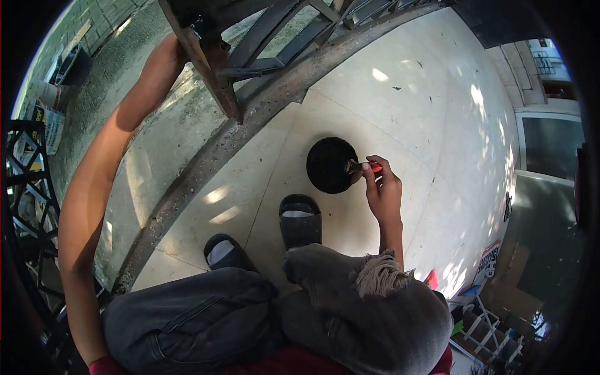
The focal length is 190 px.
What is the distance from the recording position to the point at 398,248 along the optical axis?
13.73 inches

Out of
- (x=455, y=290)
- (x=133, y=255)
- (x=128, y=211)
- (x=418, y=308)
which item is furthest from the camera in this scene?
(x=455, y=290)

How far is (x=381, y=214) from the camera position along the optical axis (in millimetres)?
345

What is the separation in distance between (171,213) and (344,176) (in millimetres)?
534

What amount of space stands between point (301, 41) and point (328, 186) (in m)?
0.371

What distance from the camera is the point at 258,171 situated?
1.618ft

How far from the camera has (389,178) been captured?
320mm

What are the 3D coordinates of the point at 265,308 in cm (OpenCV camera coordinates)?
(-7.0, 26.4, 37.4)

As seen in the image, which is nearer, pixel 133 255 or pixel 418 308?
pixel 418 308

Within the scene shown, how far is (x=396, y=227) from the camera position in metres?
0.341

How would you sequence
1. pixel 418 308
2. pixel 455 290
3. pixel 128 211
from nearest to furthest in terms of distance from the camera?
pixel 418 308, pixel 128 211, pixel 455 290

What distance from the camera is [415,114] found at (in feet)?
1.939

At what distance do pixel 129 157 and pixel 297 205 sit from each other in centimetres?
57.0

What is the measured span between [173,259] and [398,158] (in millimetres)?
794

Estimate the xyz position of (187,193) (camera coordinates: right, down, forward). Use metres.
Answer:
(-0.335, 0.003, 0.520)

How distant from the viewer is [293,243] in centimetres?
48.4

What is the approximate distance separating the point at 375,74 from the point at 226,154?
0.561 m

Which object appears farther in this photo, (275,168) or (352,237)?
(352,237)

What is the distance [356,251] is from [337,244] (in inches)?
3.06

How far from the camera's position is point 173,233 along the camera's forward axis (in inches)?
18.04

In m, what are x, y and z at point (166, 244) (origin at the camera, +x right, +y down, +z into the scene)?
(-0.381, 0.152, 0.455)

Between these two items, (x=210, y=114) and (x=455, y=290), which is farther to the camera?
(x=455, y=290)

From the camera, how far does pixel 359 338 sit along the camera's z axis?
0.438 feet
